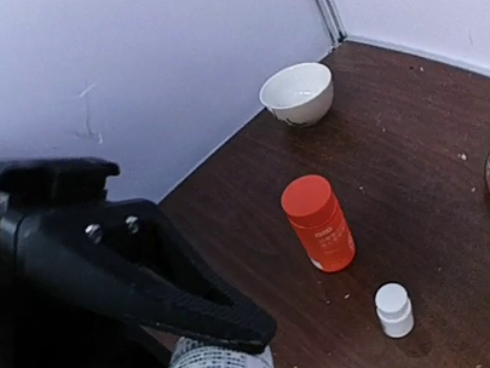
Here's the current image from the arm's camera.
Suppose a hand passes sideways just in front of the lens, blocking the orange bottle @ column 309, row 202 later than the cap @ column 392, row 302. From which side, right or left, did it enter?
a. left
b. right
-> b.
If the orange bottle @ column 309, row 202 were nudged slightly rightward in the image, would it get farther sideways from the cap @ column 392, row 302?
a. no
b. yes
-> a.
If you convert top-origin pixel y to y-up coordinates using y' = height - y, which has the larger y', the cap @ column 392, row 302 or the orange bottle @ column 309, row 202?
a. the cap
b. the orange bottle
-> b.
